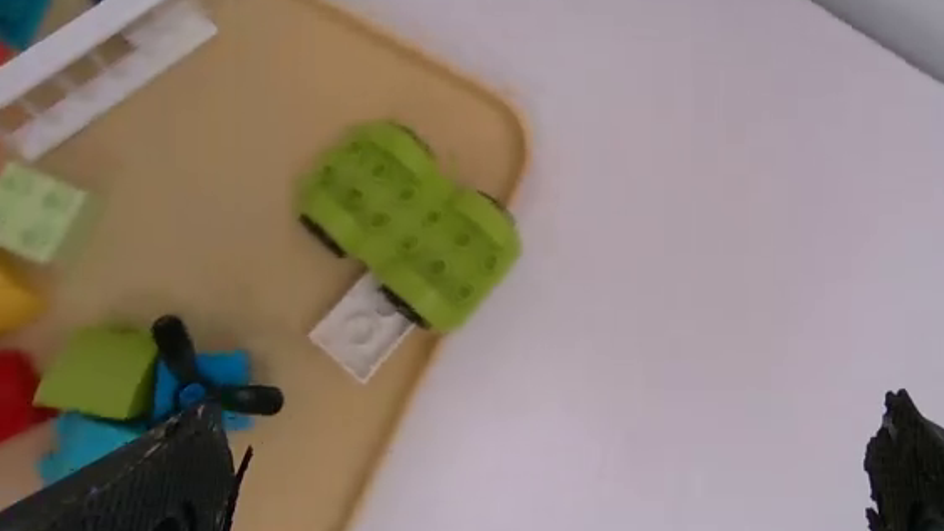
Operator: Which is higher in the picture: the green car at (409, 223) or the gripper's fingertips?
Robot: The green car at (409, 223)
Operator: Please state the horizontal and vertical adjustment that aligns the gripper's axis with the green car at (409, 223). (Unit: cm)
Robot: left: 5.9; down: 5.8
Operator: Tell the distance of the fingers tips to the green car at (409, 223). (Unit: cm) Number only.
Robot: 20.1
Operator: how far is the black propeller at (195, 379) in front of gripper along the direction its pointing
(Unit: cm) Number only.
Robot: 13.3
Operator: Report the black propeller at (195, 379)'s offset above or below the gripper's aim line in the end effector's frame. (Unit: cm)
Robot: down: 10.2
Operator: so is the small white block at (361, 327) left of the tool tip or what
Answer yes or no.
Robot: Yes
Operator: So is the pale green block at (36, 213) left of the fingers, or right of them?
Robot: left
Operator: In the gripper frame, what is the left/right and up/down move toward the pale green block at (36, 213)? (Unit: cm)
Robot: left: 20.4; down: 4.3
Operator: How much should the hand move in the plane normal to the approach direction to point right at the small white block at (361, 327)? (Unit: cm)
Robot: left: 8.2; down: 10.3
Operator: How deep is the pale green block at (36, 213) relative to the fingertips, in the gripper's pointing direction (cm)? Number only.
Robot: 16.2
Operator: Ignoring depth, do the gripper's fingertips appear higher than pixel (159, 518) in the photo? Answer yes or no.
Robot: Yes
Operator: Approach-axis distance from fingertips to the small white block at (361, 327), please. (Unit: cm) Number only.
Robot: 16.9
